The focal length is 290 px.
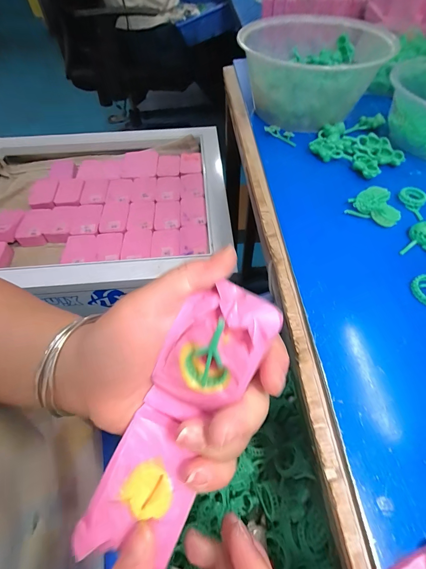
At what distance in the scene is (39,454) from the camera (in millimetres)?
226

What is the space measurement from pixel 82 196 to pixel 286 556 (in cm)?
55.9

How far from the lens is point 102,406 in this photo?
0.508 ft

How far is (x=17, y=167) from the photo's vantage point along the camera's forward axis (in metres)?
0.608

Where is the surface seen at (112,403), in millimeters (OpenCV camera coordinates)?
(-52, 61, 155)

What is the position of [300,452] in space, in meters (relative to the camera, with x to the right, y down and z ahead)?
(0.074, 0.139, 0.253)

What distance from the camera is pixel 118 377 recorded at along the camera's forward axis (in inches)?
5.81

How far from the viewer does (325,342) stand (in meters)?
0.192

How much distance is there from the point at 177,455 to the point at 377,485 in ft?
0.334

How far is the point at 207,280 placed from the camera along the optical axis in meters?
0.140

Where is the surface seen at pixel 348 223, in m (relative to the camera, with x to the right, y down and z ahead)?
(0.119, -0.055, 0.248)

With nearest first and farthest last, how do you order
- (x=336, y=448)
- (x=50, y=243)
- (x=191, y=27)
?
(x=336, y=448), (x=50, y=243), (x=191, y=27)

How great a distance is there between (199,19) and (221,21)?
7.5 centimetres

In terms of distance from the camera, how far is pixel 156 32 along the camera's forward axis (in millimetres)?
928

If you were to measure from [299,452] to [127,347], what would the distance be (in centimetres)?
19.2

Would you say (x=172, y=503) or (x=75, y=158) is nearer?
(x=172, y=503)

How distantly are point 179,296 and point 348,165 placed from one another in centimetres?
25.4

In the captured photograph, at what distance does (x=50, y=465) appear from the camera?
0.233 m

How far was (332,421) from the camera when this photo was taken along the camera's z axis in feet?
0.554

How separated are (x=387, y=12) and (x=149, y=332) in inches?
21.13

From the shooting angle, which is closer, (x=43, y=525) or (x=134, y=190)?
(x=43, y=525)

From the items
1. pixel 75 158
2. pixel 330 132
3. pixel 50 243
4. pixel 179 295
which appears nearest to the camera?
pixel 179 295

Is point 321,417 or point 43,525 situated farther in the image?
point 43,525
